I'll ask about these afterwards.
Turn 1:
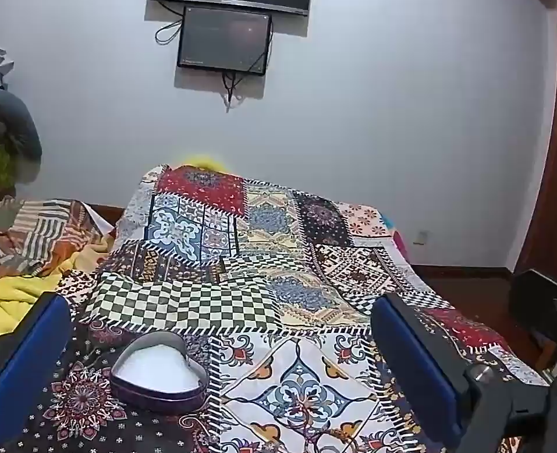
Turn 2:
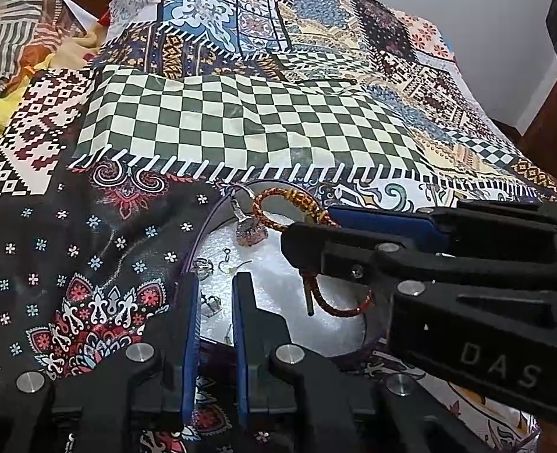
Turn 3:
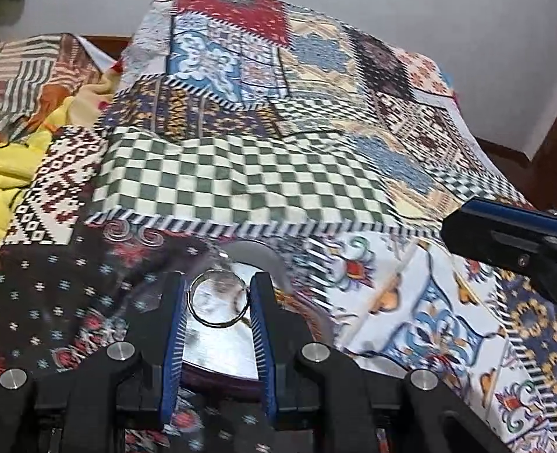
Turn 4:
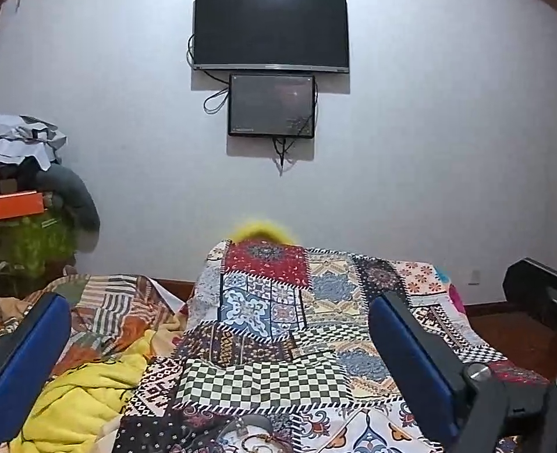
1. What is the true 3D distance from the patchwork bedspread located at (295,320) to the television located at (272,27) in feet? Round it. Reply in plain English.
~4 feet
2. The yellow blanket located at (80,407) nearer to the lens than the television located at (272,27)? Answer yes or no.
Yes.
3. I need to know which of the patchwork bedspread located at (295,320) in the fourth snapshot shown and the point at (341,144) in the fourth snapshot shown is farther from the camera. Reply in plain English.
Probably the point at (341,144) in the fourth snapshot shown.
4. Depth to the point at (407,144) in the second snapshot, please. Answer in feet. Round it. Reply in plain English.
1 foot, roughly.
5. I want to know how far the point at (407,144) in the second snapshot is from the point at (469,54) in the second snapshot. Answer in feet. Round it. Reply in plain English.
Approximately 6 feet.
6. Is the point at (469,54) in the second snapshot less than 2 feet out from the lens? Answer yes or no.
No.
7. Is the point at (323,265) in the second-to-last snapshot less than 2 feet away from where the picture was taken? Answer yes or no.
Yes.
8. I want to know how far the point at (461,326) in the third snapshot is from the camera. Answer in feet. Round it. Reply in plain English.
1 foot or so.
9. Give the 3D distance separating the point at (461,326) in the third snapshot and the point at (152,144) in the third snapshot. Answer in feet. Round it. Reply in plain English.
That's roughly 1 foot.
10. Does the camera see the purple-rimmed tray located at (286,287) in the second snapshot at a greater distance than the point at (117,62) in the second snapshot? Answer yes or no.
No.
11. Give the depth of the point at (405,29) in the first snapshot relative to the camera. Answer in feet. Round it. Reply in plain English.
About 5 feet.
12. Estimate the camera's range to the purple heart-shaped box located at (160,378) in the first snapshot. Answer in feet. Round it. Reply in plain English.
It's roughly 1 foot from the lens.
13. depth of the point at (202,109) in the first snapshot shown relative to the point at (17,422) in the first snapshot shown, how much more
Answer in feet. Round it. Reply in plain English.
The point at (202,109) in the first snapshot shown is 5 feet farther back.
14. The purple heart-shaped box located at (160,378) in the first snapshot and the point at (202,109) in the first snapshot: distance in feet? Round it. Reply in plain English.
Best guess: 5 feet.
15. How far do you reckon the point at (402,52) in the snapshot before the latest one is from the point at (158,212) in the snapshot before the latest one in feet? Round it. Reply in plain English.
roughly 3 feet
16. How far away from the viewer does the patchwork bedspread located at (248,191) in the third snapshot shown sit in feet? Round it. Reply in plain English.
Its depth is about 1 foot.
